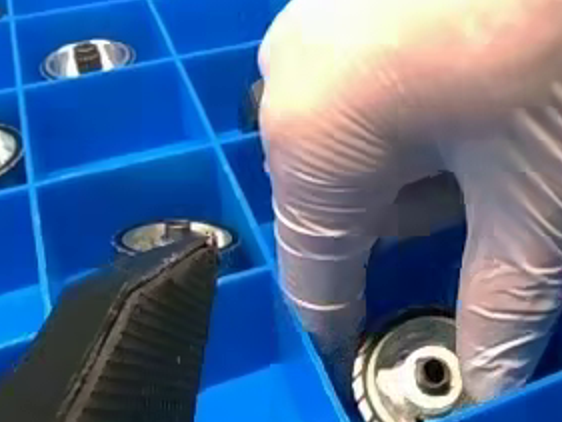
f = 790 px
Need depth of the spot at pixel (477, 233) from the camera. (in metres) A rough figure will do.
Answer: 0.15 m
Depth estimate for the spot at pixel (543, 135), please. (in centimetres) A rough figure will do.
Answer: 13 cm
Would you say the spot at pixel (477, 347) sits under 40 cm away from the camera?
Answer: yes
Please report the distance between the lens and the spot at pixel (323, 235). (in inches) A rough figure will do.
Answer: 7 in
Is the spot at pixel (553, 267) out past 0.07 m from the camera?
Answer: yes
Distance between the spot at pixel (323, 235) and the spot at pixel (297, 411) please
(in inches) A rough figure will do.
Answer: 2 in
